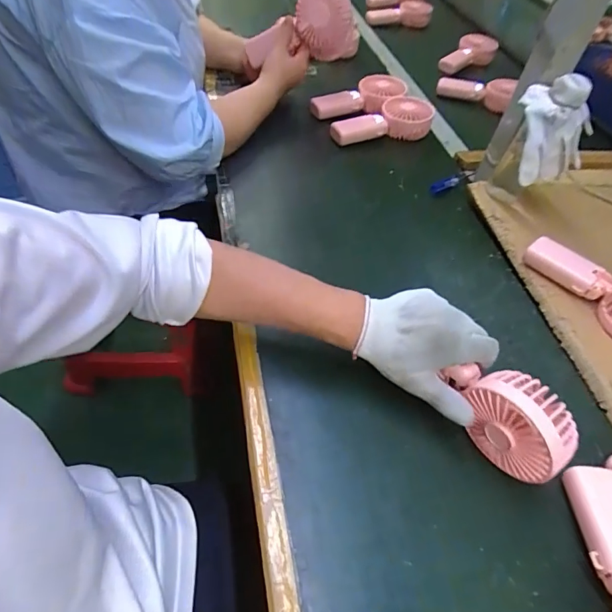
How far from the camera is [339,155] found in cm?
69.8

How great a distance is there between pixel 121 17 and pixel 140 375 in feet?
2.588

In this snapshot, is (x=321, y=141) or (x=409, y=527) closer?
(x=409, y=527)

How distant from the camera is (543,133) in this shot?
1.658 ft

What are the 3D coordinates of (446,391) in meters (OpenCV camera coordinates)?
(0.123, 0.075, 0.377)

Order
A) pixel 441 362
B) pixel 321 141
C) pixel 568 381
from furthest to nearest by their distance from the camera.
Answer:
1. pixel 321 141
2. pixel 568 381
3. pixel 441 362

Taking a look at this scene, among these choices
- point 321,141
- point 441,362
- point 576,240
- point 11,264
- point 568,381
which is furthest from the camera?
point 321,141

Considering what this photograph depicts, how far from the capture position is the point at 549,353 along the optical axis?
0.481 metres

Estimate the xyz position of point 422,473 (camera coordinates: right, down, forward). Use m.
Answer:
(0.102, 0.147, 0.378)

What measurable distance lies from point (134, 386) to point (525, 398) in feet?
3.163

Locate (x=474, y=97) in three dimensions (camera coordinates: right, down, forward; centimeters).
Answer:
(33.9, -41.9, 86.8)

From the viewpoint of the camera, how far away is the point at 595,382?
0.446 metres

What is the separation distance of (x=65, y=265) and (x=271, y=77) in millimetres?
530

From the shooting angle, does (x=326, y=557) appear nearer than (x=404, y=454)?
Yes

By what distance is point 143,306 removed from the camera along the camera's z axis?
38.3 centimetres

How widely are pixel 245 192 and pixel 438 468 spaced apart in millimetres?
420

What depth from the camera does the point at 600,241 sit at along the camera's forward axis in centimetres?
58.3

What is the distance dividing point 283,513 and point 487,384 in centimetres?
19.7

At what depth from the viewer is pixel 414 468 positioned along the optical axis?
0.381m

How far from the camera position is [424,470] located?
1.248ft

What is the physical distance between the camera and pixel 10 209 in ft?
0.937

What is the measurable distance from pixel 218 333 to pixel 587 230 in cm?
73.0
